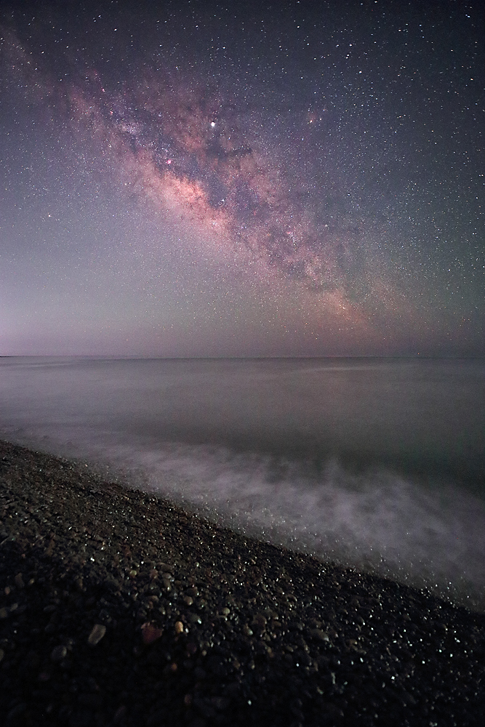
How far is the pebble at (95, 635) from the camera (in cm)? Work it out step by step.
Opposite edges: (102, 624), (91, 646)
Real size ≈ 17.4 cm
Size in pixels = √((102 − 91)² + (646 − 624)²) = 25 px
Focal length ≈ 290 px
Depth = focal length × real size ÷ size in pixels = 290 × 17.4 ÷ 25 = 201.8 cm
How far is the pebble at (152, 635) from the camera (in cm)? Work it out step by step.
Opposite edges: (148, 622), (148, 644)
Real size ≈ 16.8 cm
Size in pixels = 644 − 622 = 22 px
Depth = focal length × real size ÷ size in pixels = 290 × 16.8 ÷ 22 = 221.5 cm
